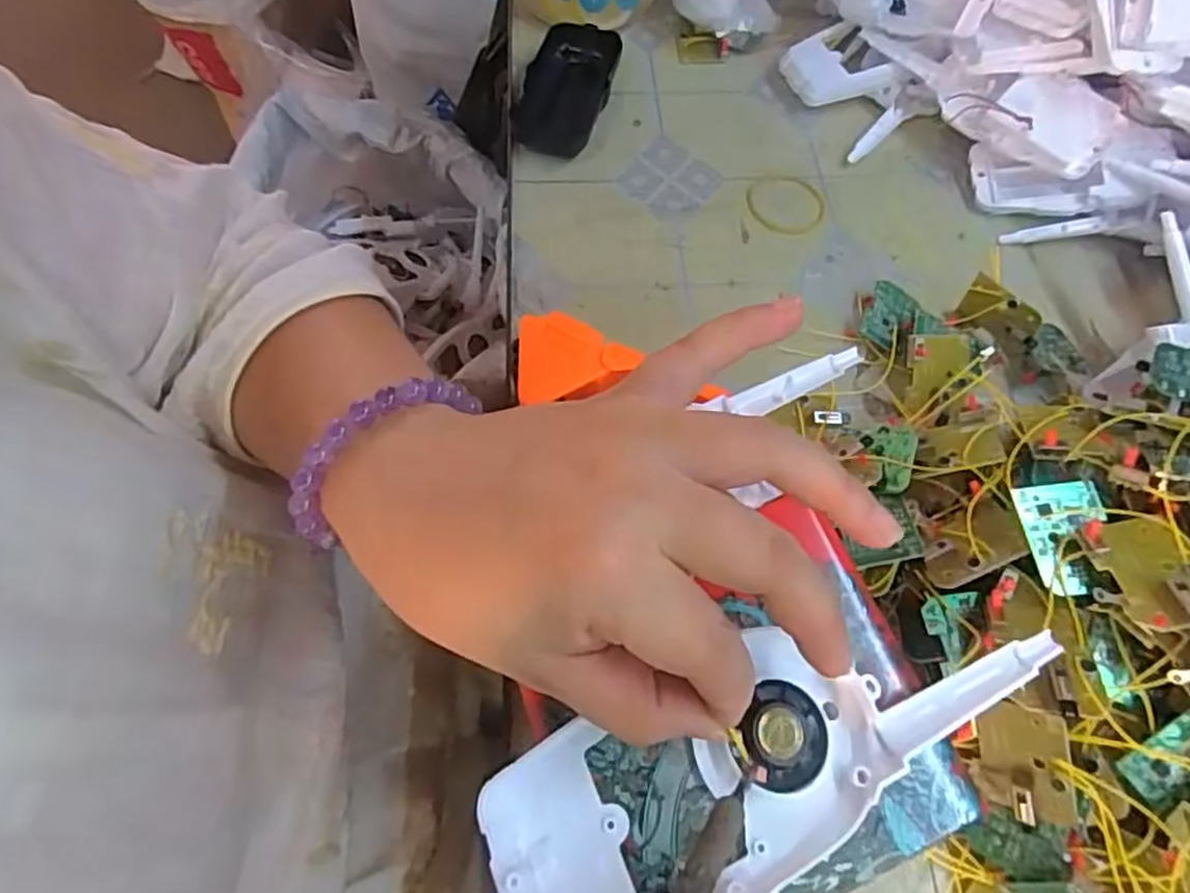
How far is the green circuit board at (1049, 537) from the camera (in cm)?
28.1
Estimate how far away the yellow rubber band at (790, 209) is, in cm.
44.6
